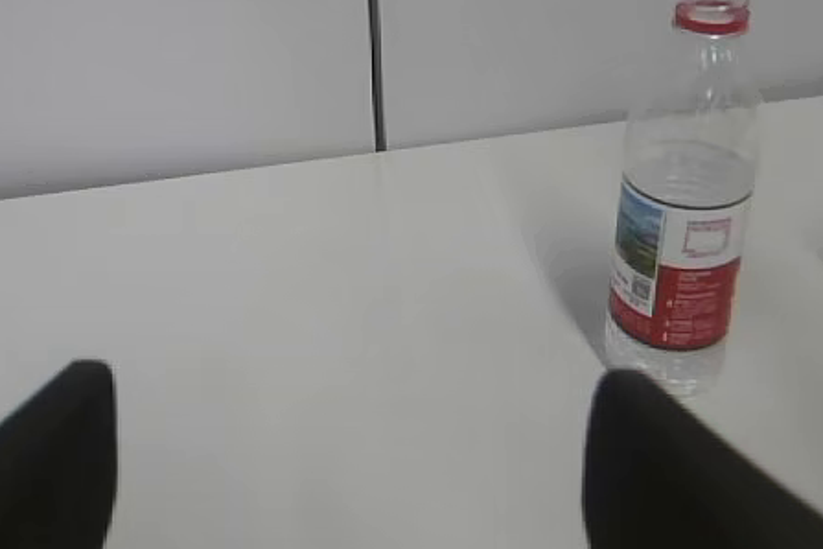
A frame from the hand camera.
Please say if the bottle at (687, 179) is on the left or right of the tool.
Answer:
I'm going with right.
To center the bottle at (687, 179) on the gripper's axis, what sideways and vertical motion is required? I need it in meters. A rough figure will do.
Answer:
The gripper should go 0.15 m to the right and 0.08 m down.
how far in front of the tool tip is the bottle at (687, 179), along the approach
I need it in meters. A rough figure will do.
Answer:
The bottle at (687, 179) is 0.29 m ahead.
